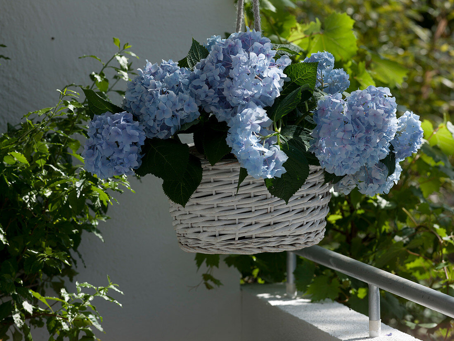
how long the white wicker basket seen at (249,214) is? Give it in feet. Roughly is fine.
1 ft
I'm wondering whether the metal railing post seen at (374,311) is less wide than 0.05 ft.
no
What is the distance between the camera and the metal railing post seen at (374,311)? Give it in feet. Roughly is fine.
6 ft
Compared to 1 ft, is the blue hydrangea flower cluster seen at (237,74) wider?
no
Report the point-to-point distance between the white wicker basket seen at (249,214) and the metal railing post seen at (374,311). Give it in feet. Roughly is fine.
2 ft
